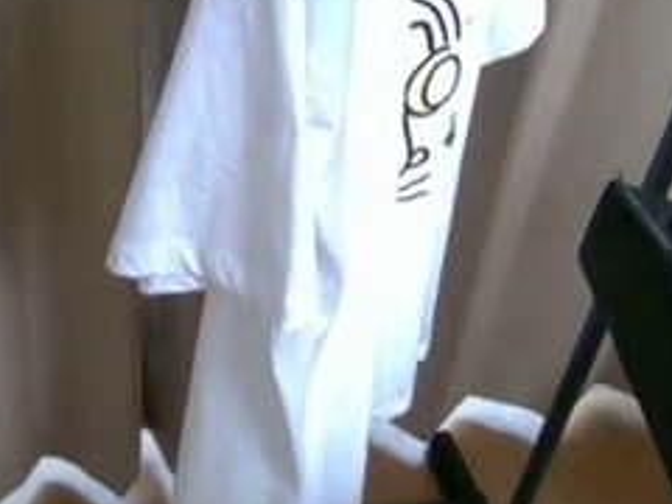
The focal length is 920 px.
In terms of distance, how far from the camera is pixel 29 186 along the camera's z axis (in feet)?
2.978

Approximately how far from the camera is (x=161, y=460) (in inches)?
49.21

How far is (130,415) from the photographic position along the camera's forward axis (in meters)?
1.152

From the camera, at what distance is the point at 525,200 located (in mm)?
1083

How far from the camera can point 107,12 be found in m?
0.808

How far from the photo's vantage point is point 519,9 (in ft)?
2.463

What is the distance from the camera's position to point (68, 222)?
945 millimetres

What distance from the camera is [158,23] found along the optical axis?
83.8 cm

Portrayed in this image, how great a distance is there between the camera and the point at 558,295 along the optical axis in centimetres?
118.7
